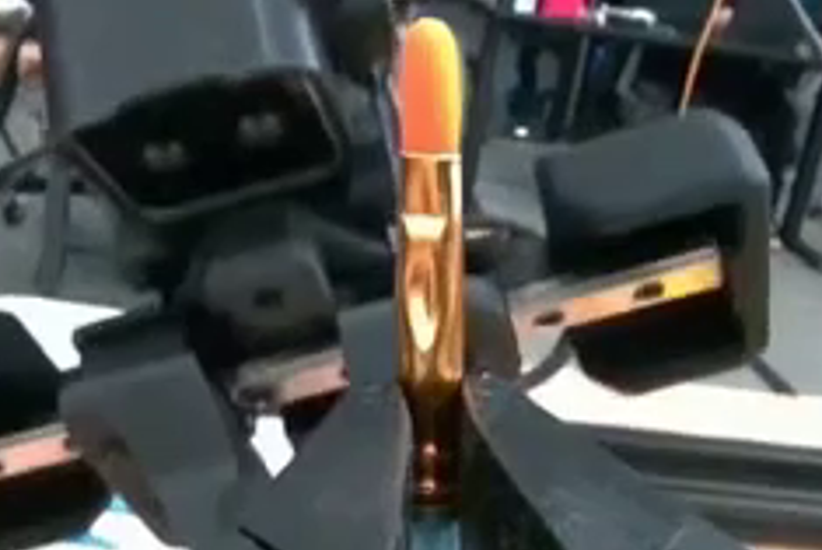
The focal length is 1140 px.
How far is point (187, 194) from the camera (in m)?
0.22
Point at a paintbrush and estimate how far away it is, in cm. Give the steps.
Position in the image: (431, 82)
Edge pixels: (430, 19), (430, 506)
Span in the image = 506 - 19 = 487 px
Real span ≈ 4.5 cm
Depth = focal length * real span / span in the image = 1140 * 4.5 / 487 = 10.5 cm
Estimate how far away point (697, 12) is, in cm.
412.9
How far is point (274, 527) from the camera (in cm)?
7.6
